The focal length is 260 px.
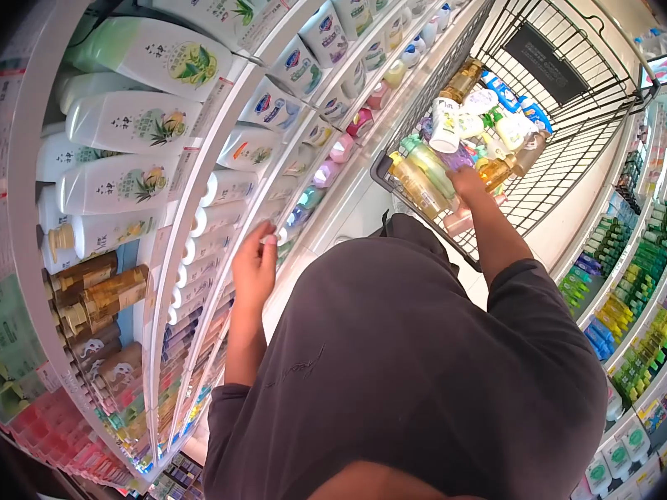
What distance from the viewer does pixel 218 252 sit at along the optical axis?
0.671m

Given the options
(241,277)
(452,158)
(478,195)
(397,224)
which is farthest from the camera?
(452,158)

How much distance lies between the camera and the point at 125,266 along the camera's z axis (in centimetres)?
40.5

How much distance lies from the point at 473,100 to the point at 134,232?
95.6cm

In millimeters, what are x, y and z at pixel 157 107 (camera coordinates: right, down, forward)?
(-223, -176, 225)

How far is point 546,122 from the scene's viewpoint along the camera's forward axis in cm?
57.1

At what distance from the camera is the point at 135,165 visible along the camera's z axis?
0.251 metres

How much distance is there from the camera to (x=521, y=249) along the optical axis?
29.3 centimetres

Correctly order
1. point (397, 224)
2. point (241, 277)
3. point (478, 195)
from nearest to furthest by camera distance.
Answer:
point (241, 277) < point (478, 195) < point (397, 224)

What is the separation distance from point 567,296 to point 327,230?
1.394m

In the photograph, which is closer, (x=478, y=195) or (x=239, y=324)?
(x=239, y=324)

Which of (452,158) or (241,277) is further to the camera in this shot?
(452,158)

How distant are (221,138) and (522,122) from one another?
93.1cm

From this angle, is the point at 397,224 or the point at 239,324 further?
the point at 397,224

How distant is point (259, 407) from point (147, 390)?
27.85 inches

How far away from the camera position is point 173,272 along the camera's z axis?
0.434 m

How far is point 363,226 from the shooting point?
4.708 feet

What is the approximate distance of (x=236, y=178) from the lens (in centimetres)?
54.9

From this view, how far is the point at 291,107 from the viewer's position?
51.4 centimetres

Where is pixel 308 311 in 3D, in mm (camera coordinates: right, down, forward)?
(-32, 77, 312)

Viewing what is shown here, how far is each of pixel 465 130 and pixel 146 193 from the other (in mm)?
815

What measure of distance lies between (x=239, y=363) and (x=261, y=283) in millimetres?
138

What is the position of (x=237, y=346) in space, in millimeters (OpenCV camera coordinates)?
(-157, 157, 374)
